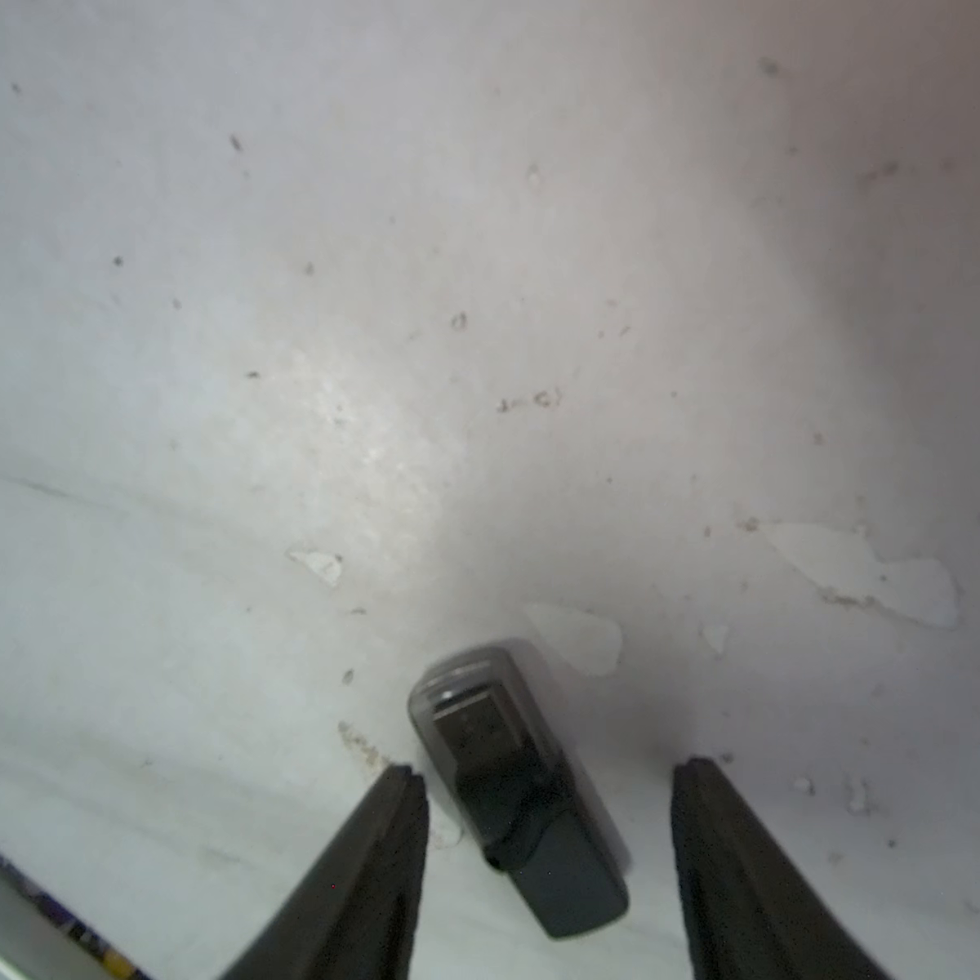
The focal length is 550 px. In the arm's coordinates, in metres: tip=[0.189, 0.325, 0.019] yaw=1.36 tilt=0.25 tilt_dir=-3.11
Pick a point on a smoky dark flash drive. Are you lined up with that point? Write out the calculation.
Smoky dark flash drive: pixel (501, 763)
Spot straight below the gripper: (548, 794)
Offset right in the picture ≈ -0.008 m
Offset up in the picture ≈ 0.008 m
Picture right, in the arm's axes = (cos(yaw), sin(yaw)) = (cos(1.36), sin(1.36)) = (0.209, 0.978)
Picture up, in the arm's axes = (-sin(yaw), cos(yaw)) = (-0.978, 0.209)
Move = offset right × picture right + offset up × picture up = -0.008 × (0.209, 0.978) + 0.008 × (-0.978, 0.209) = (-0.009, -0.006) m
Goal = tip + move = (0.189, 0.325) + (-0.009, -0.006) = (0.180, 0.319) m
Length of the move = √((-0.009)² + (-0.006)²) = 0.011 m
Lined up (within 0.02 m)? 0.011 < 0.02, so yes
